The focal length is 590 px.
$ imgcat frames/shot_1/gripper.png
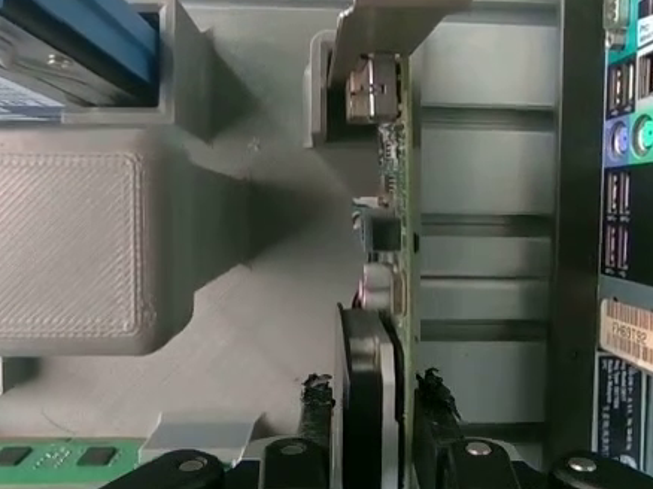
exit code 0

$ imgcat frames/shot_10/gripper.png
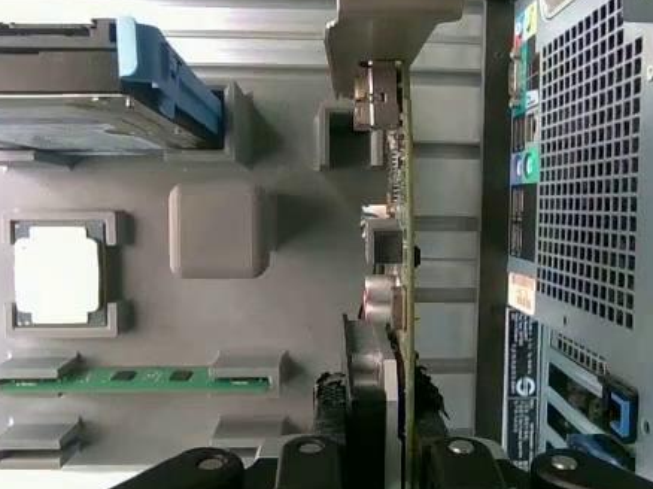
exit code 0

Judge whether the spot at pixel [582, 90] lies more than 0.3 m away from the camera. No.
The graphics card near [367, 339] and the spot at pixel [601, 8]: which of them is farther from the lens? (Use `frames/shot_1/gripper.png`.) The spot at pixel [601, 8].
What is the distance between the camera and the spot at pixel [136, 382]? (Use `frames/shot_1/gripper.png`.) 0.217 m.
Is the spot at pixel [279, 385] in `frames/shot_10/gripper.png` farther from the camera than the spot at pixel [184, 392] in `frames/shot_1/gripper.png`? Yes.
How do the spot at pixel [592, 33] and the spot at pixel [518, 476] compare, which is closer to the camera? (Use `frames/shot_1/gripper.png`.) The spot at pixel [518, 476].
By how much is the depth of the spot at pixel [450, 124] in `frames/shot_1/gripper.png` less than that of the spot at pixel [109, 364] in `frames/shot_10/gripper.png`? 0.108 m.
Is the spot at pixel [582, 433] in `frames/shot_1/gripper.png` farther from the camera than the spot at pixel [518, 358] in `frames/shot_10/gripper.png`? No.
